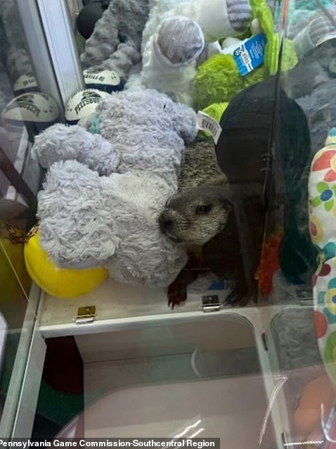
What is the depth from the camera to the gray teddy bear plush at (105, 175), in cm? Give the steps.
Opposite edges: (127, 89), (127, 283)
Physical size across the line of sight ≈ 34.4 cm
Size in pixels = 283 - 89 = 194 px
Focal length ≈ 500 px
Distance = focal length · physical size / size in pixels = 500 · 34.4 / 194 = 88.7 cm
